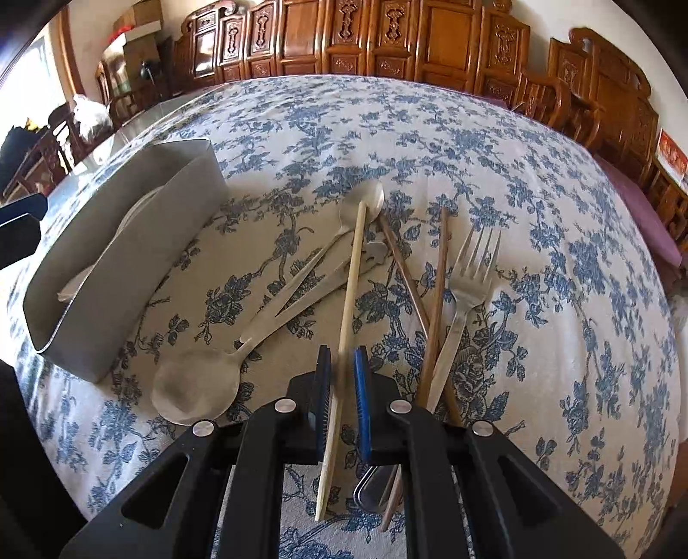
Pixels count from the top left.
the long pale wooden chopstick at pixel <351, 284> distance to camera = 14.6 centimetres
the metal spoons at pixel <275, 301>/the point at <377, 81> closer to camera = the metal spoons at pixel <275, 301>
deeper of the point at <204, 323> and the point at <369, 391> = the point at <204, 323>
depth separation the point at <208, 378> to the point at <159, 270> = 3.2 centimetres
